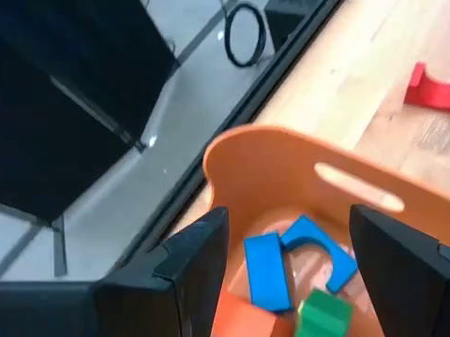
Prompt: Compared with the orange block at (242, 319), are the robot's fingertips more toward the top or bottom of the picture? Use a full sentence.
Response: The robot's fingertips are nearer the top of the picture than the orange block at (242, 319).

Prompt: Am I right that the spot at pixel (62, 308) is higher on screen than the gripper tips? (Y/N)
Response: N.

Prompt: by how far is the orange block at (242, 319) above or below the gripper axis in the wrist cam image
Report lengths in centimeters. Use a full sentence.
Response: Relative to where the jaws point in the wrist view, the orange block at (242, 319) is 11.8 cm down.

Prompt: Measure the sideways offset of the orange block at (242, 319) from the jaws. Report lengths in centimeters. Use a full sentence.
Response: The left-right offset of the orange block at (242, 319) with respect to the end effector is 2.3 cm left.

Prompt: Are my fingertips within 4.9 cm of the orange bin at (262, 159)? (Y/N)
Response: N

